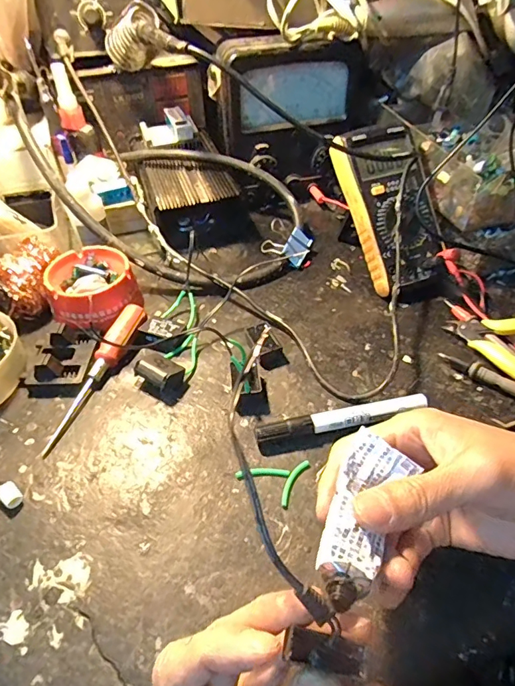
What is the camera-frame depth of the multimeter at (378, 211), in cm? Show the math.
Edges: (366, 127), (419, 284)
True span parallel to the image plane ≈ 16.8 cm
Span in pixels = √((419 − 366)² + (284 − 127)²) = 166 px
Focal length ≈ 450 px
Distance = focal length × true span ÷ span in pixels = 450 × 16.8 ÷ 166 = 45.5 cm
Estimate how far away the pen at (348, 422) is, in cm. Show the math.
Edges: (256, 441), (423, 394)
True span parallel to the image plane ≈ 13.6 cm
Span in pixels = √((423 − 256)² + (441 − 394)²) = 173 px
Distance = focal length × true span ÷ span in pixels = 450 × 13.6 ÷ 173 = 35.4 cm
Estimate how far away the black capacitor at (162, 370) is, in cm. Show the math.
Edges: (136, 357), (180, 384)
True span parallel to the image plane ≈ 4.4 cm
Span in pixels = √((180 − 136)² + (384 − 357)²) = 52 px
Distance = focal length × true span ÷ span in pixels = 450 × 4.4 ÷ 52 = 38.1 cm
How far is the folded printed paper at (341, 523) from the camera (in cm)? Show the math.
Edges: (378, 436), (320, 571)
True span parallel to the image plane ≈ 7.2 cm
Span in pixels = √((378 − 320)² + (571 − 436)²) = 147 px
Distance = focal length × true span ÷ span in pixels = 450 × 7.2 ÷ 147 = 22.0 cm
